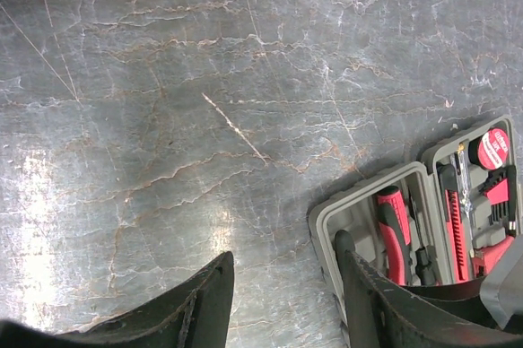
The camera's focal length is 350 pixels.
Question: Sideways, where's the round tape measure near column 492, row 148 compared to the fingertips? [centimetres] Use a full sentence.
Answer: Centering the tool tip on the round tape measure near column 492, row 148 calls for a sideways translation of 20.9 centimeters right.

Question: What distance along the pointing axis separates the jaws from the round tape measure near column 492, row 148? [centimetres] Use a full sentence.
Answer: The round tape measure near column 492, row 148 lies ahead of the gripper tips, along the gripper axis, by 20.4 centimeters.

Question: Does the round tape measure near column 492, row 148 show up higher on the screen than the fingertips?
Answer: Yes.

